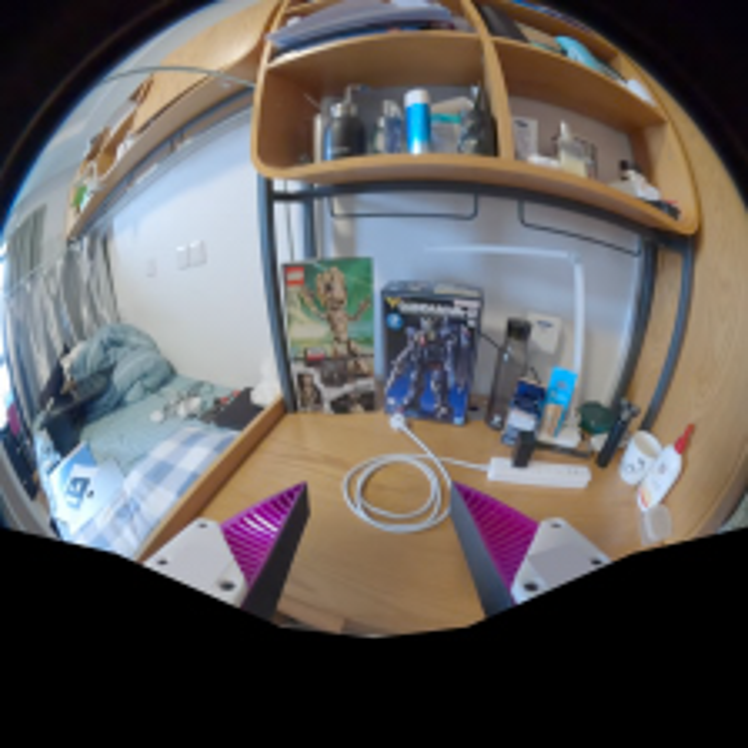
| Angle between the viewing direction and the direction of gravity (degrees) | 61 |
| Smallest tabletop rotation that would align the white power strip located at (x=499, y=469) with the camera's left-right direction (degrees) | 16 |
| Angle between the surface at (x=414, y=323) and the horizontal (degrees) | 87 |
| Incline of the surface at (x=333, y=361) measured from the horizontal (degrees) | 85 |
